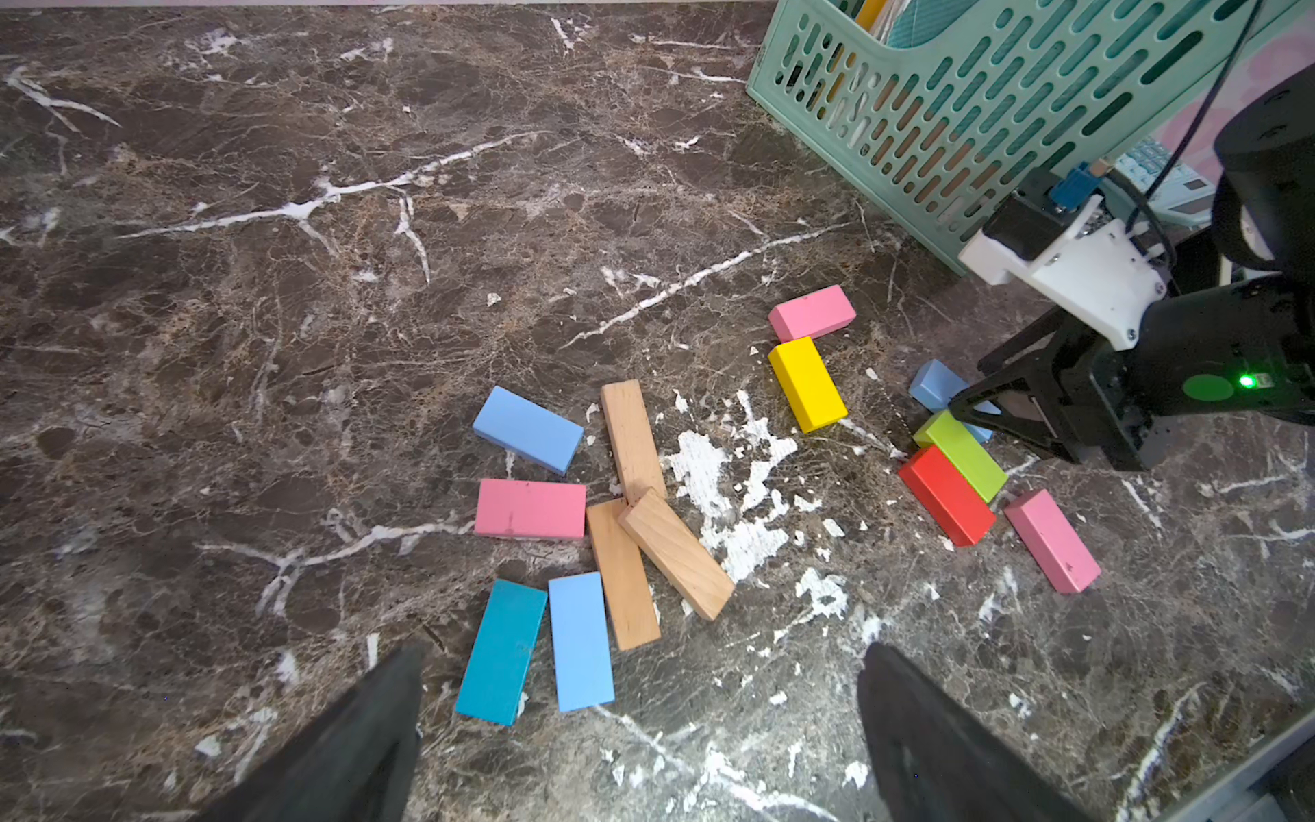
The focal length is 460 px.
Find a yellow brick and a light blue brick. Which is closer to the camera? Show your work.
Yellow brick: at (796, 361), depth ≈ 32.4 cm
Light blue brick: at (514, 423), depth ≈ 27.8 cm
Depths: 27.8 < 32.4
Closer to the camera: light blue brick
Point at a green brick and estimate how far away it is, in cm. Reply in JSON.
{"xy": [942, 432], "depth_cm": 32.5}
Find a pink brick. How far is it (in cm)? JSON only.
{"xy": [1052, 540], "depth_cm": 31.4}
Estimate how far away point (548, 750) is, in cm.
23.7
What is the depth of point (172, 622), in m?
0.228
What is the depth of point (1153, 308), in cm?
22.8
